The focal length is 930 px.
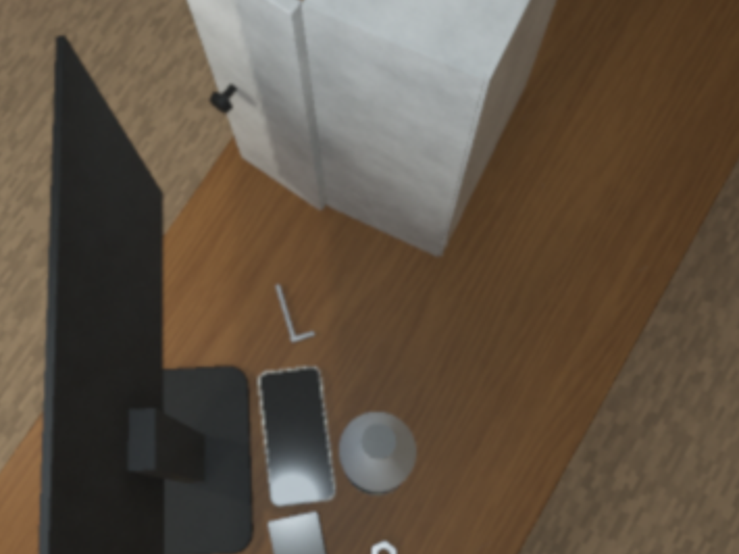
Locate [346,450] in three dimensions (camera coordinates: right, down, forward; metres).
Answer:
(-0.023, 0.169, 0.913)

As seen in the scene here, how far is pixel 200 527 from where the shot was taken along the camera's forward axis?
1.08 m

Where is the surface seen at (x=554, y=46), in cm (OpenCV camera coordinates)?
(24.3, -30.5, 124.8)

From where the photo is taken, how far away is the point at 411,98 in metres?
0.79

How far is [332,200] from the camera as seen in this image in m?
1.16

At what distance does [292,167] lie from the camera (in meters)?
1.10

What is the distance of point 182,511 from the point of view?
1.09 metres

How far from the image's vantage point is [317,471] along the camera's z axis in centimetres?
110.0

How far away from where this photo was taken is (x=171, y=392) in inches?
44.11

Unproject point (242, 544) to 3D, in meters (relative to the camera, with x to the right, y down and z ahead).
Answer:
(-0.147, 0.309, 1.077)

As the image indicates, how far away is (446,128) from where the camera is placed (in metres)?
0.81

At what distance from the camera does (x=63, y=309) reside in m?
0.67

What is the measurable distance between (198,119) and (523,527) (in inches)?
46.81
